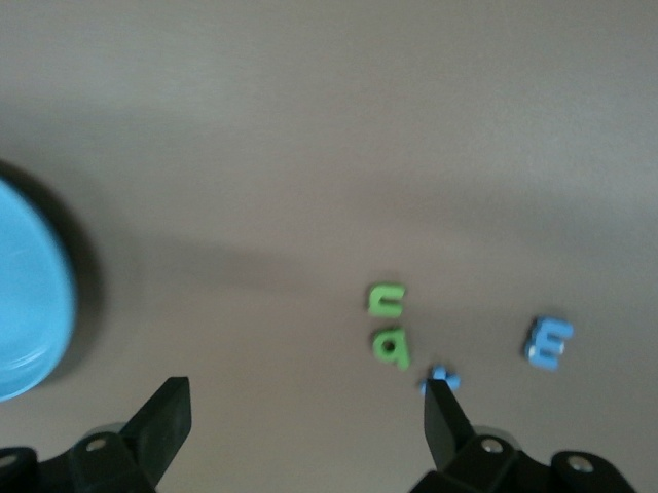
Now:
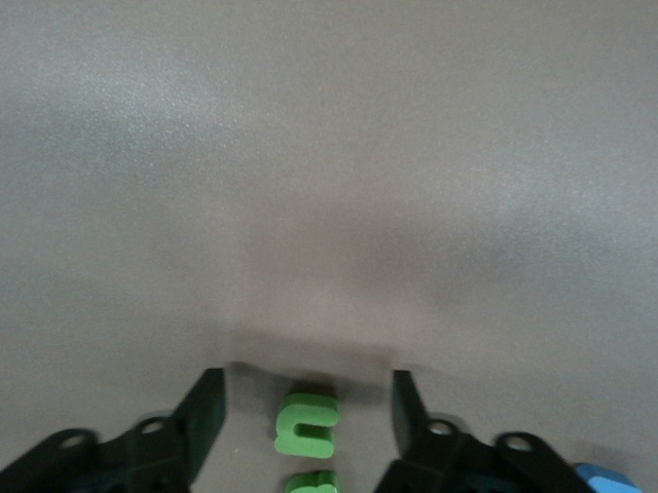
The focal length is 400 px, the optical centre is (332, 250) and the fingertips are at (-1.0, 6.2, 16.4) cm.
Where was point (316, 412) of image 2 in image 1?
[391, 291]
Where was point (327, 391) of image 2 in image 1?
[396, 281]
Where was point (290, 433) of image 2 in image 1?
[376, 304]
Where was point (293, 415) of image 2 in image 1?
[378, 293]
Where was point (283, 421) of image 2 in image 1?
[373, 297]
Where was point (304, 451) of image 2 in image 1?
[385, 314]
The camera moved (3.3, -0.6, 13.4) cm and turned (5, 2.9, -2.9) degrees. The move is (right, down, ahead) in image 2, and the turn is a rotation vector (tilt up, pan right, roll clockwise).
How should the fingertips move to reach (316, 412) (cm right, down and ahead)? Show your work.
Same point in image 1: (391, 291)
Lens distortion: small
Without the rotation = (391, 291) rotated by (-5, -2.9, 2.9) degrees = (368, 329)
Shift in y = 329 - 412 = -83 px
Pixels from centre = 329 - 250 = 79 px
Depth = (focal length * move down - pixels from centre * move ahead) / shift = (400 * (-0.6) - 79 * 13.4) / (-83) = (-240 - 1058.6) / (-83) = -1298.6 / (-83) = 15.6 cm
Right of the camera = (x - centre x) * depth / focal length = (316 - 332) * 15.6 / 400 = -0.6 cm
Down from the camera = (y - centre y) * depth / focal length = (412 - 250) * 15.6 / 400 = 6.3 cm
From the fingertips = (right, down, depth) - fingertips = (-0.6, 6.3, 15.6) - (-1.0, 6.2, 16.4) = (0.4, 0.1, -0.8) cm
Is that point where the fingertips would close? yes
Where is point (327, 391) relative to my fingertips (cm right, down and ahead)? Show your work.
Same point in image 1: (396, 281)
Lens distortion: small
Without the rotation = (396, 281) rotated by (-5, -2.9, 2.9) degrees = (373, 319)
Shift in y = 319 - 391 = -72 px
Pixels from centre = 319 - 250 = 69 px
Depth = (focal length * move down - pixels from centre * move ahead) / shift = (400 * (-0.6) - 69 * 13.4) / (-72) = (-240 - 924.6) / (-72) = -1164.6 / (-72) = 16.2 cm
Right of the camera = (x - centre x) * depth / focal length = (327 - 332) * 16.2 / 400 = -0.2 cm
Down from the camera = (y - centre y) * depth / focal length = (391 - 250) * 16.2 / 400 = 5.7 cm
From the fingertips = (right, down, depth) - fingertips = (-0.2, 5.7, 16.2) - (-1.0, 6.2, 16.4) = (0.8, -0.5, -0.2) cm
Is that point where the fingertips would close? yes
